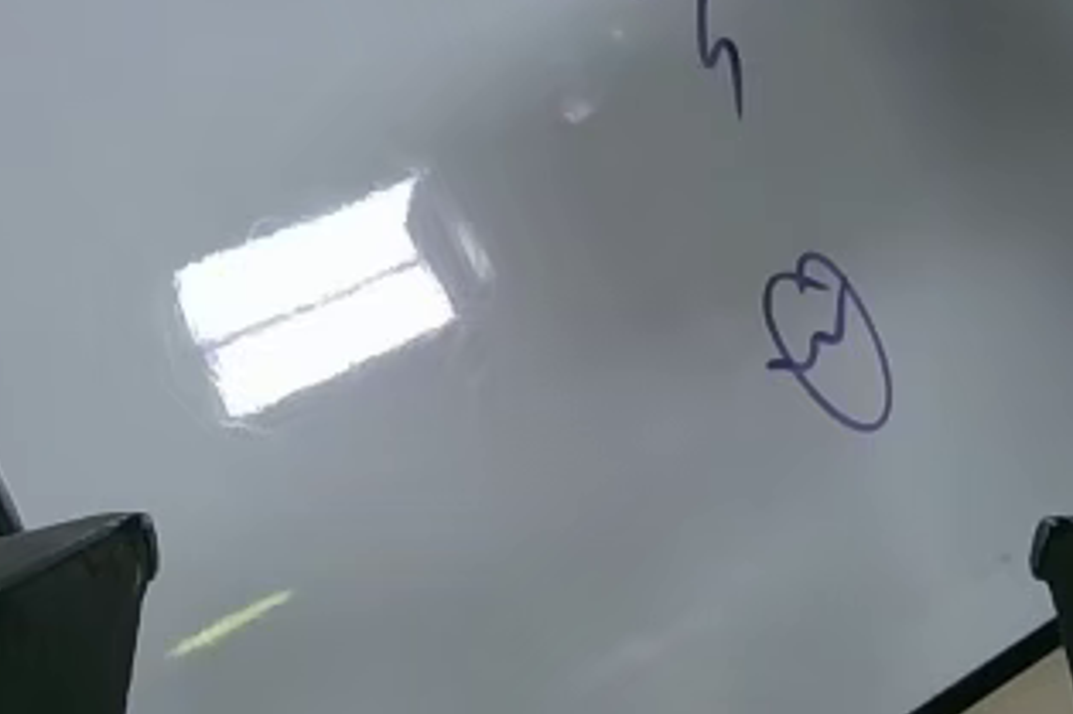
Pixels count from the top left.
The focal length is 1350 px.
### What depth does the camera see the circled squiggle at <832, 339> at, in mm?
212 mm

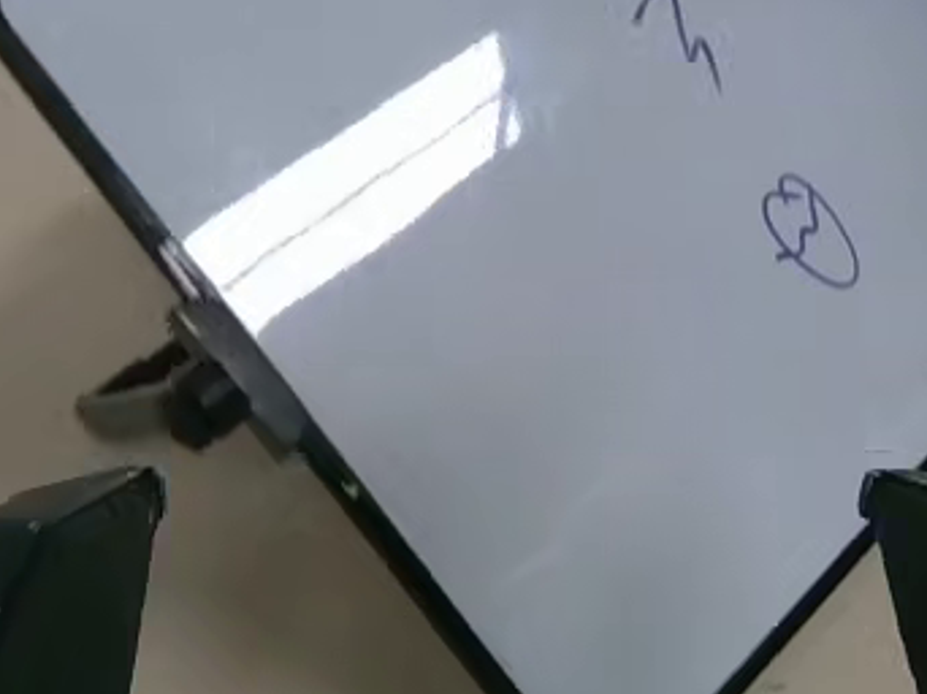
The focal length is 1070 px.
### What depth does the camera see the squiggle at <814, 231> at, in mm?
243 mm

